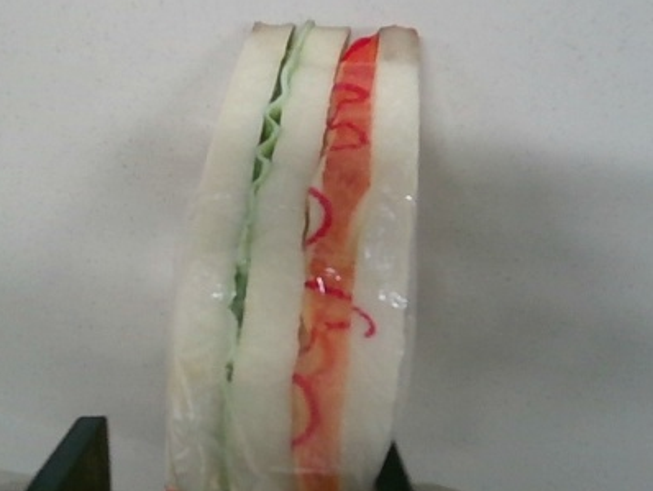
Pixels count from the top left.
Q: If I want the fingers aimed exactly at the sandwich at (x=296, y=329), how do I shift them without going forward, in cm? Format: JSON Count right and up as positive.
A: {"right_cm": 1.4, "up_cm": 4.0}
